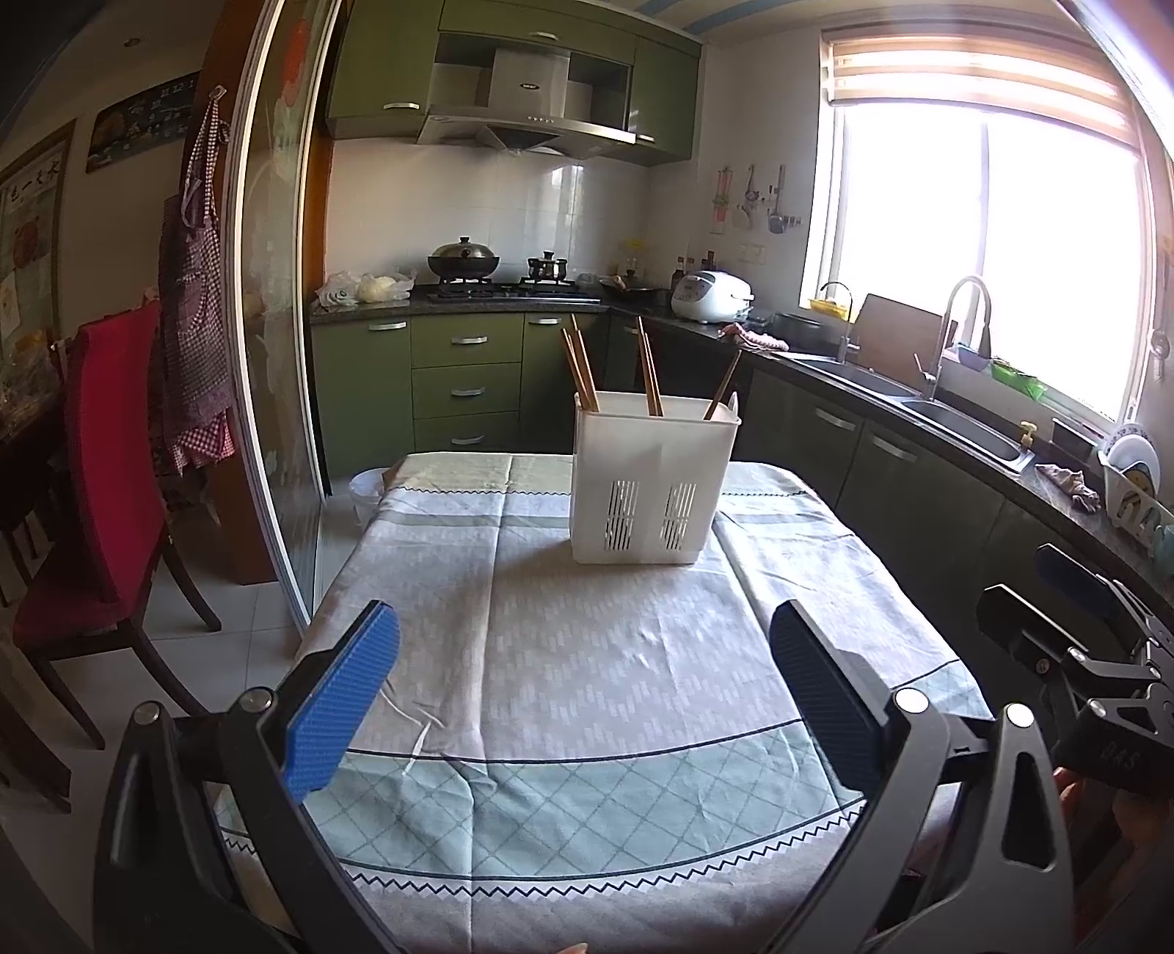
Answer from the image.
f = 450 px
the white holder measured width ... 13.7cm.
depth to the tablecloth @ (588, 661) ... 33.3cm.
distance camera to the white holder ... 39.8cm.
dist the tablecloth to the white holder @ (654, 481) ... 16.5cm.
